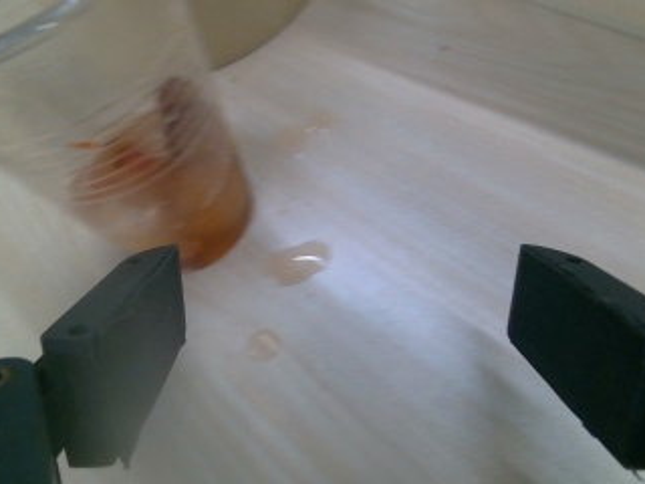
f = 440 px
Prompt: Pixel (x=23, y=335) from pixel (x=228, y=416), distance?
Options: 3 in | 14 in | 31 in | 7 in
Response: 3 in

Prompt: Relative to the camera, is pixel (x=23, y=335) nearer than pixel (x=289, y=414)?
Options: Yes | No
Response: No

Prompt: I want the depth gap: how far behind pixel (x=631, y=458) is pixel (x=275, y=464)?
Options: 8 in | 4 in | 1 in | 2 in
Response: 2 in

Prompt: Pixel (x=228, y=416): less than 3 in from camera?
Options: Yes | No
Response: No

Prompt: What's the z-distance of pixel (x=188, y=372) from the camera?
Options: 10 in | 3 in | 5 in | 18 in
Response: 5 in

Prompt: So how far away from us is pixel (x=307, y=303) in this picture?
Options: 11 in | 5 in | 23 in
Response: 5 in

